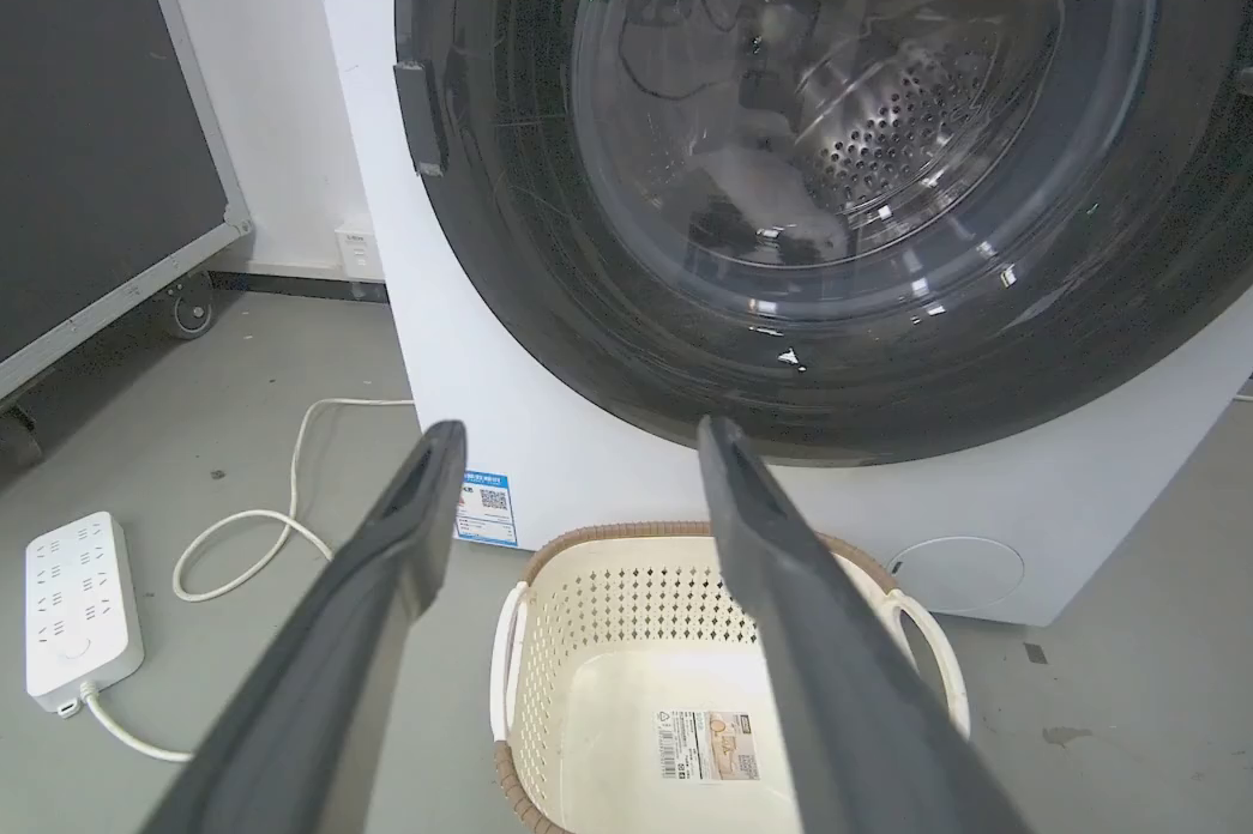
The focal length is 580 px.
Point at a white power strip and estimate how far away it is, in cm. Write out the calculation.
Pixel: (84, 646)
Endpoints: (25, 624), (134, 605)
Span in pixels = √((134 - 25)² + (624 - 605)²) = 111 px
True span ≈ 11.5 cm
Depth = focal length · true span / span in pixels = 580 · 11.5 / 111 = 60.1 cm
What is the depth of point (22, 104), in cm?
69.8
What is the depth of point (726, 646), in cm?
55.6
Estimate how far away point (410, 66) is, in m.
0.32
